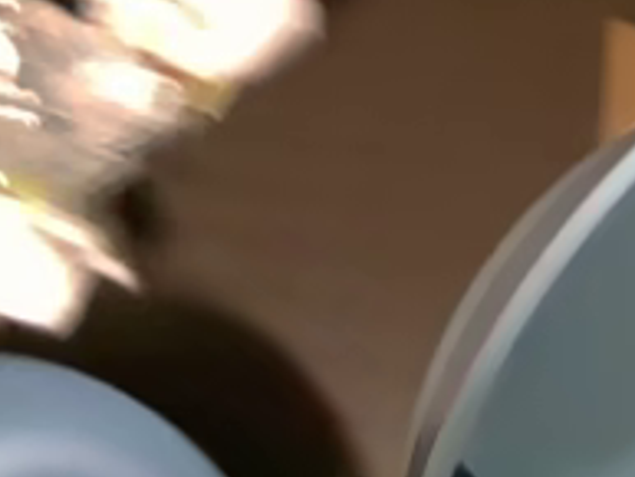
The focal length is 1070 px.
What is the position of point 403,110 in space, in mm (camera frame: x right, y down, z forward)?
(29, -44, 359)

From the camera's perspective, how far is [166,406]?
37.1 centimetres

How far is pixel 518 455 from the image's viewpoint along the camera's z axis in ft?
0.383

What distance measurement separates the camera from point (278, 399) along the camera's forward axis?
36.0 centimetres

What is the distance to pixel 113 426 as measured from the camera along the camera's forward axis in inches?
13.72

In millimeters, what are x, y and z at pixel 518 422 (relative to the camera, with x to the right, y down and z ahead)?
(22, 20, 115)

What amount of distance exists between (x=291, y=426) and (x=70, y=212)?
0.328ft

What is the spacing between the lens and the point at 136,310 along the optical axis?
0.378 metres

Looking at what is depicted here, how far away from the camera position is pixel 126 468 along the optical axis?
36.3cm

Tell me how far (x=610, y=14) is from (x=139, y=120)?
159 millimetres

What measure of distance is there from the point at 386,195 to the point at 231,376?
0.263 ft

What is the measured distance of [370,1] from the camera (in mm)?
366

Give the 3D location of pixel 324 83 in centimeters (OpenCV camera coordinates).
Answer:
(0.3, -5.4, 36.8)

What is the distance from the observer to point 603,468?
121 mm

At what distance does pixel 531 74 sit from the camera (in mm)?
348
